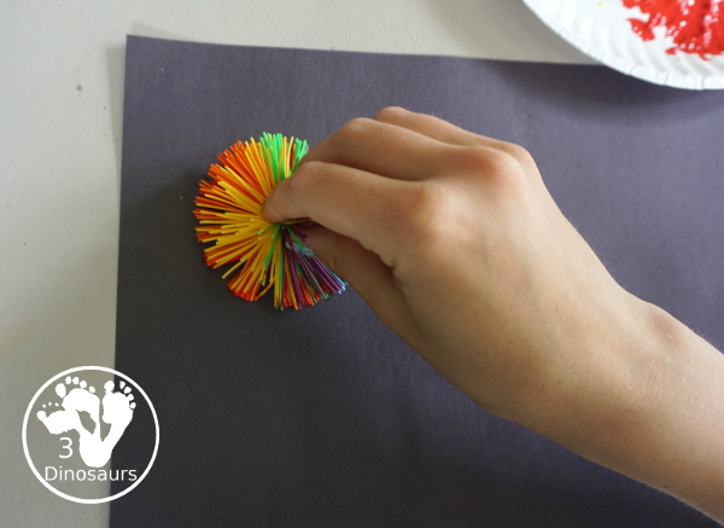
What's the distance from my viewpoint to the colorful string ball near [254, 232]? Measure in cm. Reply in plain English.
From where the picture was taken, the colorful string ball near [254, 232] is about 28.8 cm away.

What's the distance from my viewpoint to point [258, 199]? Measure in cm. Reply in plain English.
From where the picture was taken, point [258, 199] is about 28.7 cm away.

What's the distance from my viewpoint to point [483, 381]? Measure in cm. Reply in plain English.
From where the picture was taken, point [483, 381] is about 24.6 cm away.

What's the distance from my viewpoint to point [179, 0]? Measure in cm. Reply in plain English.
From where the picture was taken, point [179, 0] is about 30.6 cm away.

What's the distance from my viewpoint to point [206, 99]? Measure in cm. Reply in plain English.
From where the picture was taken, point [206, 99] is about 30.1 cm away.

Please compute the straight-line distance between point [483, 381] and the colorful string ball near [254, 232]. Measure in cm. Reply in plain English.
From point [483, 381] to the colorful string ball near [254, 232] it is 9.6 cm.

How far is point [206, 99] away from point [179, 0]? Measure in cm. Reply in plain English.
Straight-line distance, point [206, 99] to point [179, 0]: 3.9 cm.

